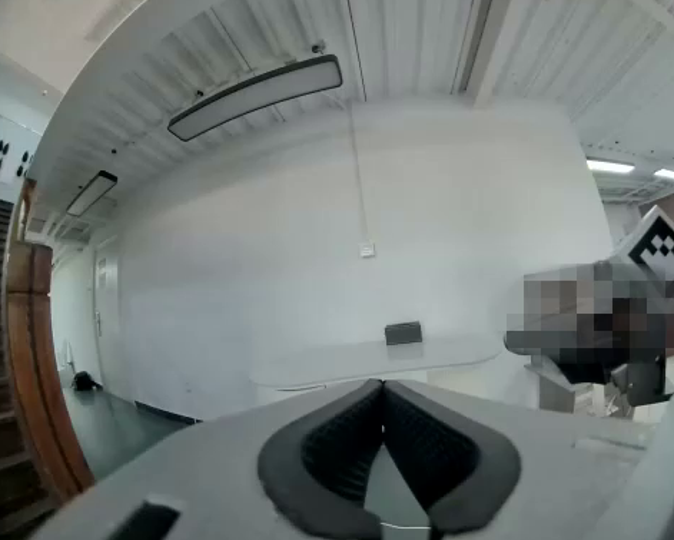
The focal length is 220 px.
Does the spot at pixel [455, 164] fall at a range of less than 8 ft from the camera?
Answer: Yes.
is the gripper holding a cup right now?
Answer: no, no cup there
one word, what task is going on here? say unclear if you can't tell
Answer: unclear
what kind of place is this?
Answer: indoor room with white walls
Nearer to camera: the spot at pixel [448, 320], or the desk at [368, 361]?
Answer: desk at [368, 361]
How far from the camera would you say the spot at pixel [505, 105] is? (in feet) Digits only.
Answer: 4.2
